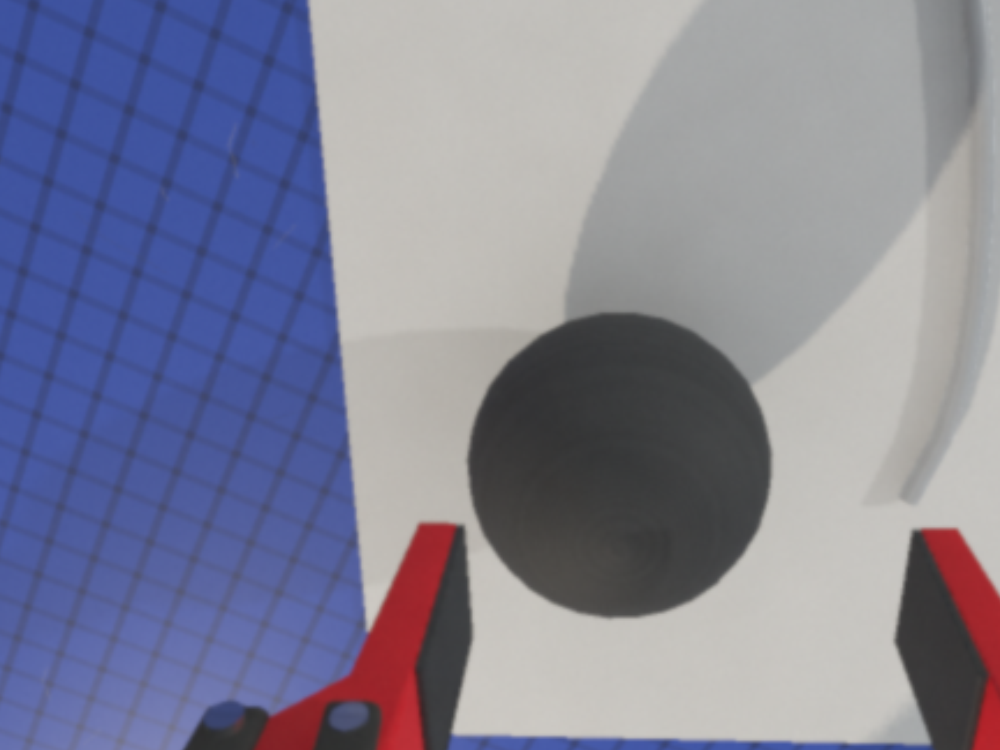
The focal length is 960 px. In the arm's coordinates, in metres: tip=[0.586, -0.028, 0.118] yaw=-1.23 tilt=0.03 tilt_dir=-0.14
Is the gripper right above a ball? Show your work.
Ball: at (619, 466)
Going straight down, the gripper lands at: (678, 518)
Error right in the image ≈ -0.011 m
Error up in the image ≈ 0.010 m
Image right, in the arm's axes = (cos(yaw), sin(yaw)) = (cos(-1.23), sin(-1.23)) = (0.334, -0.942)
Image up, in the arm's axes = (-sin(yaw), cos(yaw)) = (0.942, 0.334)
Move = error right · image right + error up · image up = -0.011 · (0.334, -0.942) + 0.010 · (0.942, 0.334) = (0.006, 0.014) m
Goal = tip + move = (0.586, -0.028) + (0.006, 0.014) = (0.592, -0.014) m
Distance to move = √(0.006² + 0.014²) = 0.015 m
Lined up (within 0.02 m)? 0.015 < 0.02, so yes
